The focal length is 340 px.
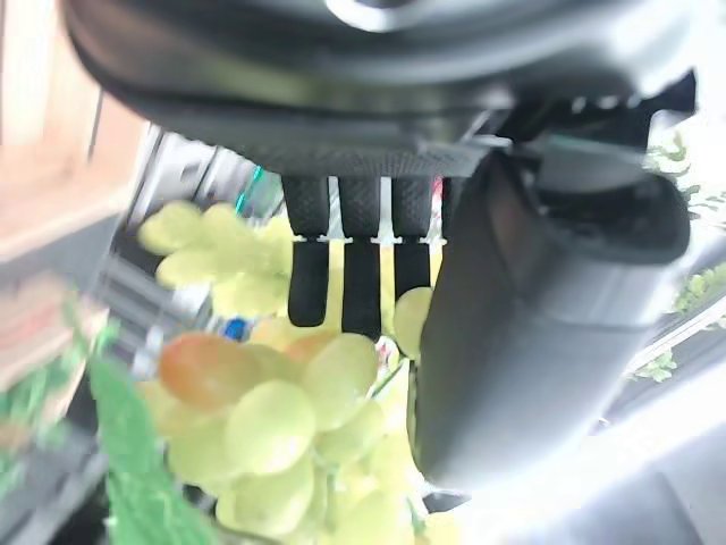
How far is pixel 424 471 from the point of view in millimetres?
101

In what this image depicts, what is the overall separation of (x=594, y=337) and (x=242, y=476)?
0.466ft

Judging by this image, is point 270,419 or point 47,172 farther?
point 47,172

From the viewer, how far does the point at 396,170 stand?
0.122m

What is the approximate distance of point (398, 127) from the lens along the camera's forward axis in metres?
0.064

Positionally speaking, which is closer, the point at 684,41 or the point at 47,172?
the point at 684,41

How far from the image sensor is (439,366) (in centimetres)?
8.4

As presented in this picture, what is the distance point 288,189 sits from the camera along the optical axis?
15.8cm

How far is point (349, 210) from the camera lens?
0.154 m

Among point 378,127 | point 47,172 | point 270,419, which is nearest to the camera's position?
point 378,127

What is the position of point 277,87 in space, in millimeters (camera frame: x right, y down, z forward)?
(-17, -33, 58)

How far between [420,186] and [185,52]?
0.094 meters

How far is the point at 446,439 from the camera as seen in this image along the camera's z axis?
0.283ft

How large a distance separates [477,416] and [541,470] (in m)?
0.029

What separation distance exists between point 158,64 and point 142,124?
46.1cm

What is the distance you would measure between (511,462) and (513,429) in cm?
1.5

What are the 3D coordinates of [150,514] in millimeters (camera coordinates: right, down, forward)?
(-99, 100, 148)

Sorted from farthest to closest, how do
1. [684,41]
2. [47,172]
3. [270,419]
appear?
[47,172], [270,419], [684,41]

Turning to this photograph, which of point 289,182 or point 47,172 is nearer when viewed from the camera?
point 289,182

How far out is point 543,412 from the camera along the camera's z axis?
73 millimetres

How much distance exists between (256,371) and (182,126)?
101 millimetres

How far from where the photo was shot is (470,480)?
0.094 meters

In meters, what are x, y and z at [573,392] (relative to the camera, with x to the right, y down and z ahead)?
(0.038, 0.022, 0.068)
